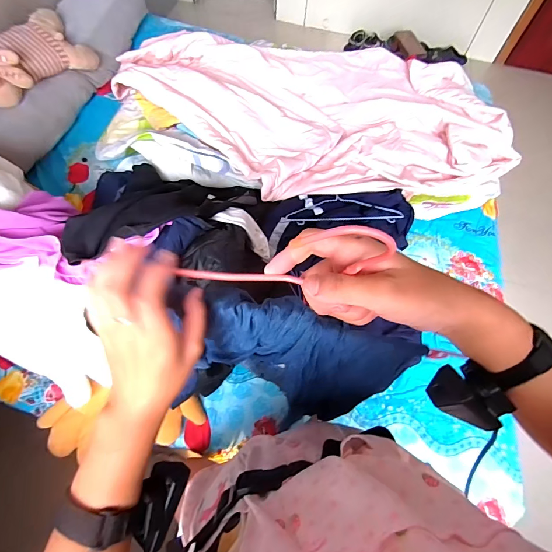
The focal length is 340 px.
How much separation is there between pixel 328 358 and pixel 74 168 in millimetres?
1290

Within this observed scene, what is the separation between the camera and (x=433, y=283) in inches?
9.01

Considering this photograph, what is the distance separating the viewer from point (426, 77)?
138.5cm

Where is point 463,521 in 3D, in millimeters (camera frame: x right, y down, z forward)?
(135, 176, 245)

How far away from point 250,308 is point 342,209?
2.848 ft

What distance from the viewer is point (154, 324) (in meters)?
0.265

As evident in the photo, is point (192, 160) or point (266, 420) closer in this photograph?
point (266, 420)

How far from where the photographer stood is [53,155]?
4.152ft

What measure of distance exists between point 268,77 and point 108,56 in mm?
675

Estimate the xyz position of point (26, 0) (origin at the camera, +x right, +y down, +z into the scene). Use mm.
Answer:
(-926, -1022, 1252)

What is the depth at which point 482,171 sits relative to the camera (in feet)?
4.077

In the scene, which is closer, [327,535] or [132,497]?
[327,535]

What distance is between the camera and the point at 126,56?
142.9 cm

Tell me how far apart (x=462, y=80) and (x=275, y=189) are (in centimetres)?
98.3

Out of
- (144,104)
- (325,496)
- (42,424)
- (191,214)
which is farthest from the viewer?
(144,104)

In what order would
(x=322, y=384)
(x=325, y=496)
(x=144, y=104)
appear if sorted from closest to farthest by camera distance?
(x=325, y=496), (x=322, y=384), (x=144, y=104)

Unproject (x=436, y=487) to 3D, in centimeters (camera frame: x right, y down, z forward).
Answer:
(13.1, 17.2, 27.9)

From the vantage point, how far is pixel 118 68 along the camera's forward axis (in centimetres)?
144.8

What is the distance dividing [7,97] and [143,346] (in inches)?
51.81

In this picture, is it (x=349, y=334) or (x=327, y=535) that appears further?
(x=349, y=334)

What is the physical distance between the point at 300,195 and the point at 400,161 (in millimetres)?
408

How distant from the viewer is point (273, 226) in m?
1.079

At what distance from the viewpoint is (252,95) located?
50.55 inches
